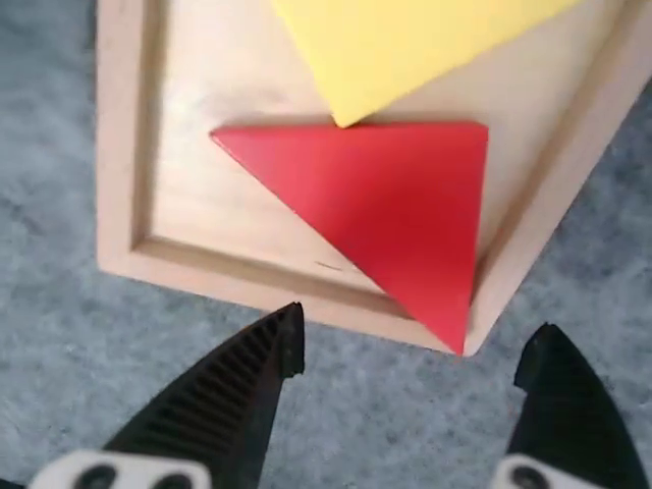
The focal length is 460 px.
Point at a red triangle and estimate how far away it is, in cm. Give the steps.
Pixel: (390, 193)
Endpoints: (334, 245), (442, 123)
Size in the image = √((442 − 334)² + (245 − 123)²) = 163 px
Actual size ≈ 4.6 cm
Distance = focal length × actual size ÷ size in the image = 460 × 4.6 ÷ 163 = 13.0 cm
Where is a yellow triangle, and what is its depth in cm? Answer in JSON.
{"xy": [370, 51], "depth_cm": 11.0}
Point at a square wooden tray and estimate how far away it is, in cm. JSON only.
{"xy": [186, 223], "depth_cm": 14.1}
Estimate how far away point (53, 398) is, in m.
0.186
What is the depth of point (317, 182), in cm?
13.0
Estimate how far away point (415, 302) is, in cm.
14.7
